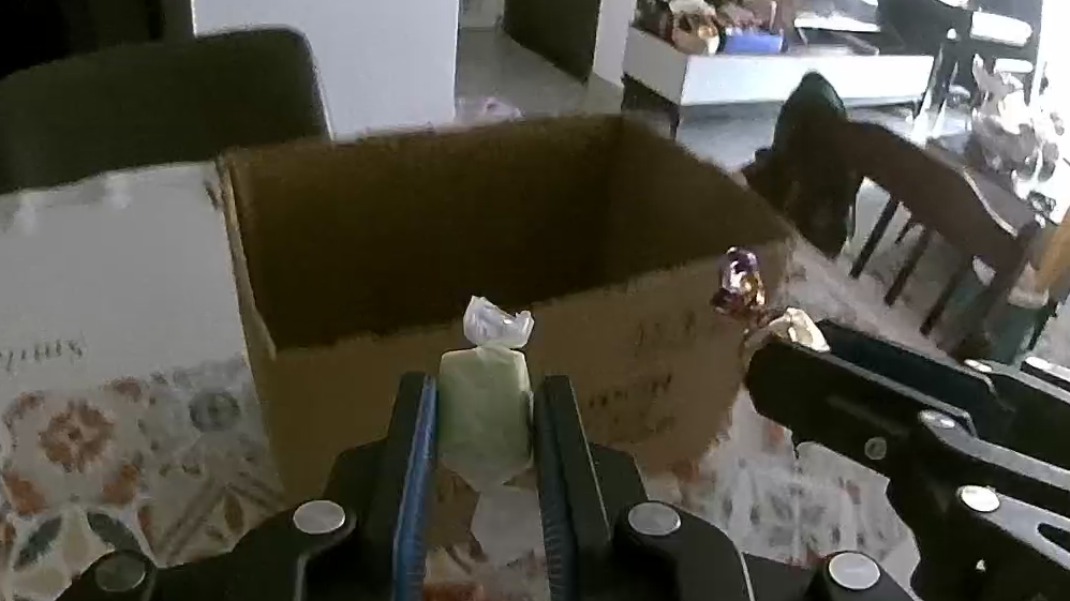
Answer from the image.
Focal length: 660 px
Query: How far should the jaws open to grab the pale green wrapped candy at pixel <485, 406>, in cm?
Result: approximately 1.8 cm
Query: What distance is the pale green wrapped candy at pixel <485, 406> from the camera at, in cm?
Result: approximately 12.2 cm
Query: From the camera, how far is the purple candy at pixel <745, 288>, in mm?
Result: approximately 156 mm
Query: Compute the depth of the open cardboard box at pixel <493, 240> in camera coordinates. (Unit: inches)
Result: approximately 15.1 in
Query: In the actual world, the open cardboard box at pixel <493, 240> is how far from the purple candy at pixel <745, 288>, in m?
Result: approximately 0.237 m
